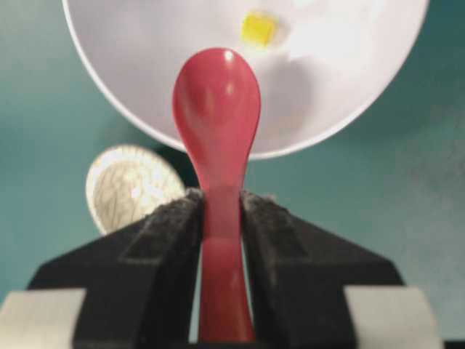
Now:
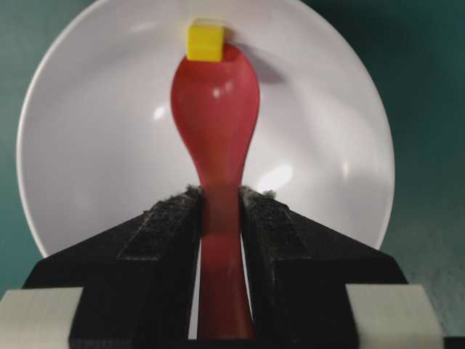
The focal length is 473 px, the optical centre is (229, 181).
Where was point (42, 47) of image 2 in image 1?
out of view
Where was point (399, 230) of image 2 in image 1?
[447, 29]
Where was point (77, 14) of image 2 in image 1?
out of view
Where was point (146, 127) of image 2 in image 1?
out of view
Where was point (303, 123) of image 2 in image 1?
out of view
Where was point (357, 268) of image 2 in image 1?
on the gripper
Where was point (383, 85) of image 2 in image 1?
out of view
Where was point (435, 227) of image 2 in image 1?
out of view
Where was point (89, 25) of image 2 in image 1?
out of view
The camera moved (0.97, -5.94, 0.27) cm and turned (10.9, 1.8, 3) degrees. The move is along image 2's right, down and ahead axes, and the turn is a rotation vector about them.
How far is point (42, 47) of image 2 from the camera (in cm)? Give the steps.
Same point in image 1: out of view, so can't triangulate
Depth ≈ 25.1 cm
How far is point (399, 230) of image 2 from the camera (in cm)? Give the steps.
Same point in image 1: (447, 29)
Lens distortion: small
With the camera's turn undone = (447, 29) rotated by (-10.9, -1.8, -3) degrees = (415, 115)
Shift in y = 115 − 230 = -115 px
Pixels from centre = 115 − 181 = -66 px
Depth = (focal length × move down − pixels from centre × move ahead) / shift = (473 × (-5.94) − (-66) × 0.27) / (-115) = (-2809.62 − (-17.82)) / (-115) = -2791.8 / (-115) = 24.3 cm
